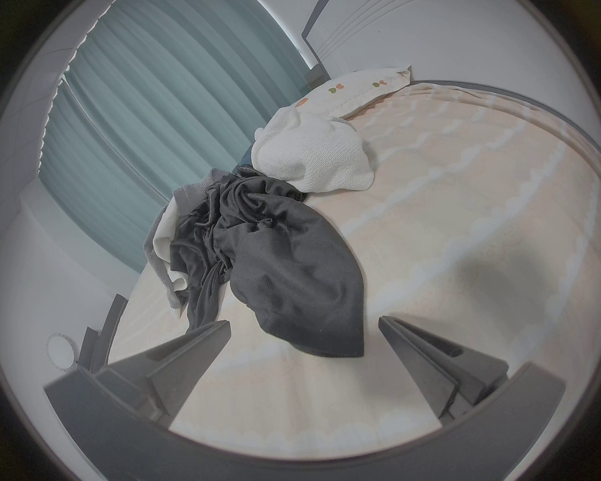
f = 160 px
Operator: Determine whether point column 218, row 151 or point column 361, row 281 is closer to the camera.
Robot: point column 361, row 281
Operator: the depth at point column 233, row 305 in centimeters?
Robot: 18.4 centimetres
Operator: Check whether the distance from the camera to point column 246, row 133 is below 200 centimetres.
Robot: yes
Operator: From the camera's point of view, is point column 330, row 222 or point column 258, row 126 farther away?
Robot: point column 258, row 126
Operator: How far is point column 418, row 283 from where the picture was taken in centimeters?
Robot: 9.4 centimetres
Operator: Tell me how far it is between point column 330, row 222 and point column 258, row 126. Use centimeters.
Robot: 134.0 centimetres
